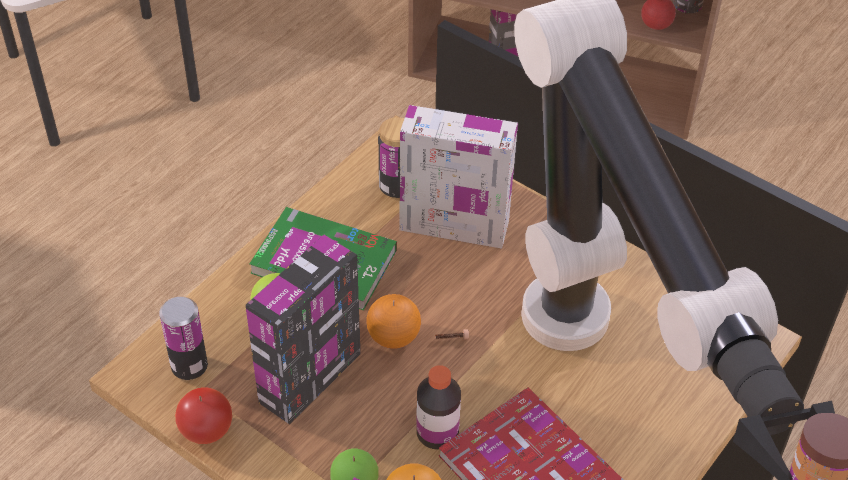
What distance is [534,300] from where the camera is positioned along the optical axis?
6.521 ft

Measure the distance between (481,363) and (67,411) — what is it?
1.267 m

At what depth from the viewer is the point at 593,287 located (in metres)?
1.920

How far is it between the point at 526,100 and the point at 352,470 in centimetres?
78.7

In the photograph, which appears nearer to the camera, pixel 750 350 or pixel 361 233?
pixel 750 350

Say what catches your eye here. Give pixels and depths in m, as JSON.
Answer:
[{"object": "bottle", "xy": [438, 408], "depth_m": 1.782}, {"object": "can", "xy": [183, 338], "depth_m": 1.848}]

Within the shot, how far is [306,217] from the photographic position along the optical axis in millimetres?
2108

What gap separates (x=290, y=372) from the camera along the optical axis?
5.903 ft

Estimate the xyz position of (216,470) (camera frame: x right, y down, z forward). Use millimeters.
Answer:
(-284, 315, 1826)

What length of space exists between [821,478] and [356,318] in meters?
0.716

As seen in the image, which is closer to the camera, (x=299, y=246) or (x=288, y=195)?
(x=299, y=246)

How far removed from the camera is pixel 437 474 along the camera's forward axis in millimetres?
1761

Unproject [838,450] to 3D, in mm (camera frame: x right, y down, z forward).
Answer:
(434, 220, 1397)

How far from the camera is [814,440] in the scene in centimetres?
140.7

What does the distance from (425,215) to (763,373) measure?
69.8 cm

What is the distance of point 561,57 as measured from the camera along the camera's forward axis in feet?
5.406

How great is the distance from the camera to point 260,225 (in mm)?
3238

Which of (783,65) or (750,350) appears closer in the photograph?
(750,350)
